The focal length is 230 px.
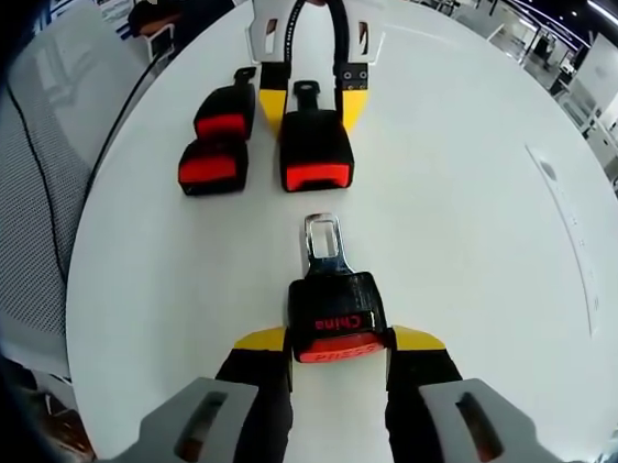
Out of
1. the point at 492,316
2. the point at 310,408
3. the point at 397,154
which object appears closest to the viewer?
the point at 310,408

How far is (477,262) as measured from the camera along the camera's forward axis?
15.0cm

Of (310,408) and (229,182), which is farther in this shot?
(229,182)

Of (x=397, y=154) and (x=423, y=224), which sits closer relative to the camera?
(x=423, y=224)

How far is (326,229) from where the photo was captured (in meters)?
0.159

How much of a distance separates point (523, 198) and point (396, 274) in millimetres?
200

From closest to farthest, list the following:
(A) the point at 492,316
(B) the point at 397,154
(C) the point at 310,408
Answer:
(C) the point at 310,408
(A) the point at 492,316
(B) the point at 397,154

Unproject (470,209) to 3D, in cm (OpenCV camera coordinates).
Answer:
(14.1, -2.0, 17.1)

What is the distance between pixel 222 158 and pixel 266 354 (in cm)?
12.7

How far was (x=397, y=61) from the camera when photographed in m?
0.285

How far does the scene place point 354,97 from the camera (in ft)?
0.538

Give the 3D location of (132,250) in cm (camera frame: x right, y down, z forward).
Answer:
(-14.5, 1.5, 15.1)

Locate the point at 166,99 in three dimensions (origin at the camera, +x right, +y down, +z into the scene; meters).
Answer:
(-0.203, -0.181, 0.243)

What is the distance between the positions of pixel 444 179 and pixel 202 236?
0.207 meters

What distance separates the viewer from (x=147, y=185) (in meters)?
0.177

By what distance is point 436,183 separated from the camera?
181mm

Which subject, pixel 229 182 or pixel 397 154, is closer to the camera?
pixel 229 182

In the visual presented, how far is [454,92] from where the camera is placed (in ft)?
0.835

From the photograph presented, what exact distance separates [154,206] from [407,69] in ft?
1.227

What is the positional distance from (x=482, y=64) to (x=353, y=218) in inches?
23.69

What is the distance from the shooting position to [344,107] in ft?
0.555

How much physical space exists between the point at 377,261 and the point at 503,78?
2.057 ft

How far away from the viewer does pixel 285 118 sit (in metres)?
0.172
